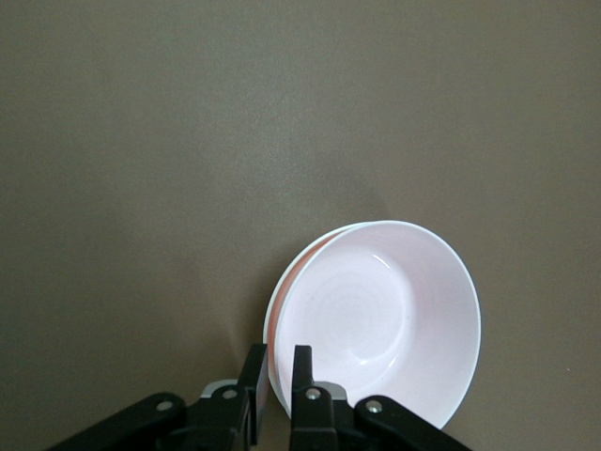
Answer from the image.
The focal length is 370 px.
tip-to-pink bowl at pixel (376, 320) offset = 55 millimeters right; 1 millimeter up; 61 millimeters forward.
